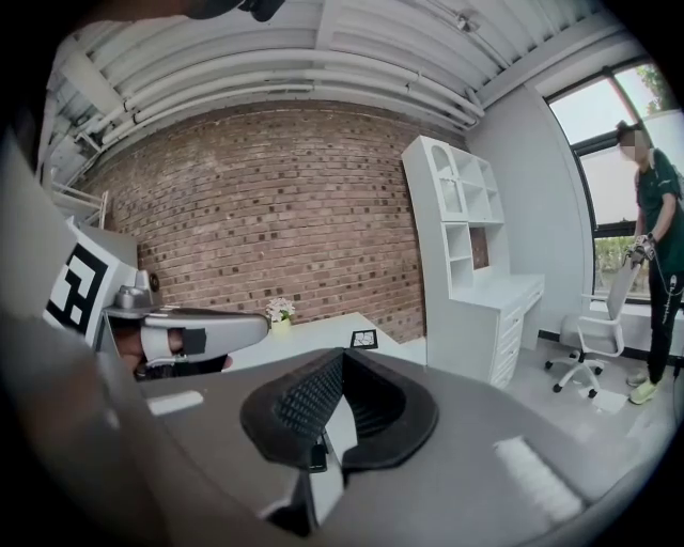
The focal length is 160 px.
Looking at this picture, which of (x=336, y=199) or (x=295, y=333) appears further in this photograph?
(x=336, y=199)

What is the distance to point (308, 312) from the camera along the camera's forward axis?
1.012m

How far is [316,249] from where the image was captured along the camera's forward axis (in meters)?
1.019

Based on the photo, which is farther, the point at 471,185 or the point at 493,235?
the point at 493,235

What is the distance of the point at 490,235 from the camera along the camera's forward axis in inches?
50.94

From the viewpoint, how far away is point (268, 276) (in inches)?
37.25

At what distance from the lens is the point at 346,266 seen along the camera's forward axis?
1072 millimetres

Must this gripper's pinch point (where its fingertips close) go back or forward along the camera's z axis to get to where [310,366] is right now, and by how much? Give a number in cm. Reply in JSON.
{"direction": "back", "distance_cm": 3.0}

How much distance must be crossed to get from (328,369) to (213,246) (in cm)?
114.6

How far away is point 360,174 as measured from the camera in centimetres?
108.5

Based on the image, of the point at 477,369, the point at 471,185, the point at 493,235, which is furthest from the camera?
the point at 493,235

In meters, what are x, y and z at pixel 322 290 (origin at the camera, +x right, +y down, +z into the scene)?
(-0.151, 0.129, 1.033)

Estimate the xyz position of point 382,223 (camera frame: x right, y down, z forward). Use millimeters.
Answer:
(267, -339, 1135)

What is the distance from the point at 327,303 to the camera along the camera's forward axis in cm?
104.4

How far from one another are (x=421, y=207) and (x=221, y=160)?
1458mm

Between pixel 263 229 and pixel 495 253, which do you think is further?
pixel 495 253

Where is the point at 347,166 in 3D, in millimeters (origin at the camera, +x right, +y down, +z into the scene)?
(17, -761, 1058)

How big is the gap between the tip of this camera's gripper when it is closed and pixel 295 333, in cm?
81.5

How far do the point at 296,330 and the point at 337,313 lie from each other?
0.984 feet

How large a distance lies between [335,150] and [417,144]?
59.7 cm

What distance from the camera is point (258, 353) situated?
63.9 centimetres

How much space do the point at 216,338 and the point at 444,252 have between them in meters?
1.117

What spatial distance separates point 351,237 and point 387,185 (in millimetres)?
526

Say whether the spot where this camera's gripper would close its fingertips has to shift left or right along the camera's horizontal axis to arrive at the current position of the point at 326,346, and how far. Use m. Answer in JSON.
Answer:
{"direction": "left", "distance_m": 0.074}

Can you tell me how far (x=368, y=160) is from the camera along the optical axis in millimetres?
1098

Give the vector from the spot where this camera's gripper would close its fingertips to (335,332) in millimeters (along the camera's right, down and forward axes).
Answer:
(-45, 262, 671)

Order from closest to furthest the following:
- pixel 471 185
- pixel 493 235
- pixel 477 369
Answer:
pixel 477 369 < pixel 471 185 < pixel 493 235
